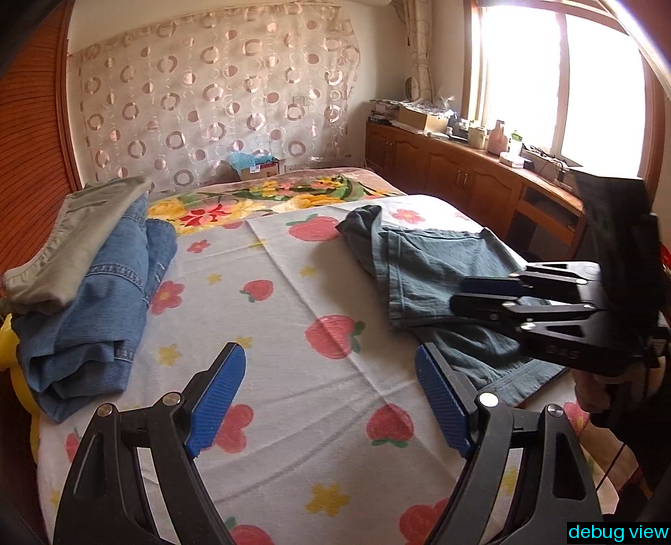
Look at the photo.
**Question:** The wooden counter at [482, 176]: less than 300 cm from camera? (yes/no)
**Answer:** Yes

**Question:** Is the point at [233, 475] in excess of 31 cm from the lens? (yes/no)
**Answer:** No

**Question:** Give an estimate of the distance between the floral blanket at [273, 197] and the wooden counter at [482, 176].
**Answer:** The vector from the floral blanket at [273, 197] to the wooden counter at [482, 176] has a length of 110.9 cm.

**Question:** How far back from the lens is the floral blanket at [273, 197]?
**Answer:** From the look of it, the floral blanket at [273, 197] is 110.4 cm from the camera.

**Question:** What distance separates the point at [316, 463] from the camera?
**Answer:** In this image, the depth of the point at [316, 463] is roughly 14.1 cm.

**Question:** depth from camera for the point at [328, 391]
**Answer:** The distance between the lens and the point at [328, 391] is 18.4 cm.

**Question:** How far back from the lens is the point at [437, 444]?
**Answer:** The distance between the lens and the point at [437, 444] is 14.7 cm.

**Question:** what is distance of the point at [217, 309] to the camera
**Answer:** From where the picture was taken, the point at [217, 309] is about 24.5 cm away.

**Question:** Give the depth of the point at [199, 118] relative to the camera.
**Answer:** The distance between the lens and the point at [199, 118] is 140.8 cm.

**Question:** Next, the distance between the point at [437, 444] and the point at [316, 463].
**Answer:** Taking depth into account, the point at [437, 444] and the point at [316, 463] are 8.5 cm apart.

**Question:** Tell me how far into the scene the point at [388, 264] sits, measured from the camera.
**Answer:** The z-distance from the camera to the point at [388, 264] is 26.3 cm.

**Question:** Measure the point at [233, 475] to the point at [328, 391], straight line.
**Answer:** The segment joining the point at [233, 475] and the point at [328, 391] has a length of 9.5 cm.

